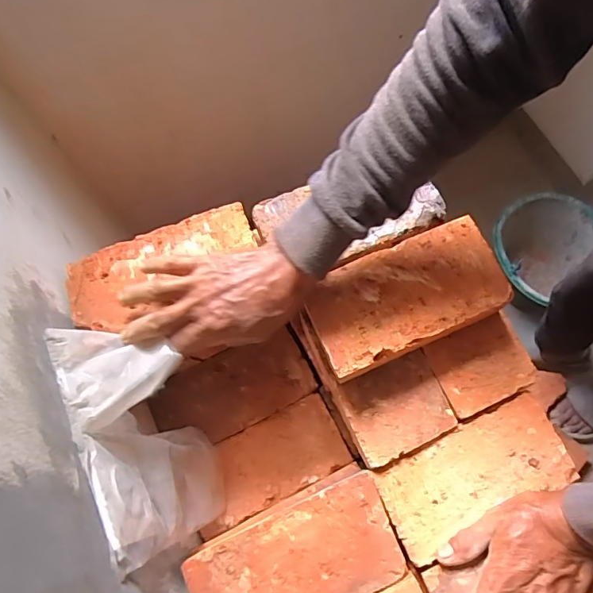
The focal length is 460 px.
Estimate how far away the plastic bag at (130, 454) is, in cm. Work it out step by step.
Endpoints: (58, 328), (137, 570)
Physical size: about 24.4 cm
Apparent size = sqrt((137 - 58)^2 + (570 - 328)^2) = 255 px
Distance from the camera = focal length * physical size / apparent size = 460 * 24.4 / 255 = 44.0 cm
